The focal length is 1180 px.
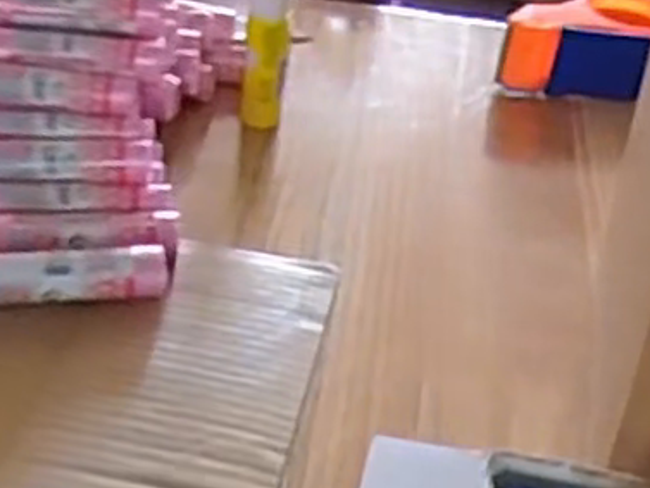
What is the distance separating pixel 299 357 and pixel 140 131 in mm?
179

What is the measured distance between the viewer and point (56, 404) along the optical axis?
0.58m

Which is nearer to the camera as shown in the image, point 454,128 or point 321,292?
point 321,292

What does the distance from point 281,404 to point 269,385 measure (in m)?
0.01

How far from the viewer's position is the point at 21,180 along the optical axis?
694mm

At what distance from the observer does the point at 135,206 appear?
2.266 feet

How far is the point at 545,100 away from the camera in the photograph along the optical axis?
901 millimetres

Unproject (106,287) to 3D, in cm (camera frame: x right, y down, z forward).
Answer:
(-11.8, 2.3, 63.9)

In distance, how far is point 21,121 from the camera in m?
0.71

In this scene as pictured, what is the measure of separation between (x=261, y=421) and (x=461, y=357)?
0.13m

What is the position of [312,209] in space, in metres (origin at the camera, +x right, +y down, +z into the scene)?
(-0.008, -0.023, 0.780)

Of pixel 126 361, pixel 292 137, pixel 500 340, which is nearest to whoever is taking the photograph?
pixel 126 361

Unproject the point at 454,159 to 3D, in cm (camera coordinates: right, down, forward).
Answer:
(9.5, -6.2, 86.1)

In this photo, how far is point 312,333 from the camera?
2.134 ft

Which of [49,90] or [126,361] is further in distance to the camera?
[49,90]

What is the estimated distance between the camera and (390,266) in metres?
0.74

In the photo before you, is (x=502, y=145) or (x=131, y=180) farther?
(x=502, y=145)

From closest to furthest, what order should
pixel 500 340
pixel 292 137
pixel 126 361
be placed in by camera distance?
pixel 126 361 → pixel 500 340 → pixel 292 137

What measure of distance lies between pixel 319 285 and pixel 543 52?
1.040ft

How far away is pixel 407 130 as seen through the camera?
0.88 meters

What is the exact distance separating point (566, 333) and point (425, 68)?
406mm

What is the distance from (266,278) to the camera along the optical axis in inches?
27.09

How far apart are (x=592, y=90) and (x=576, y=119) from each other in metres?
0.04
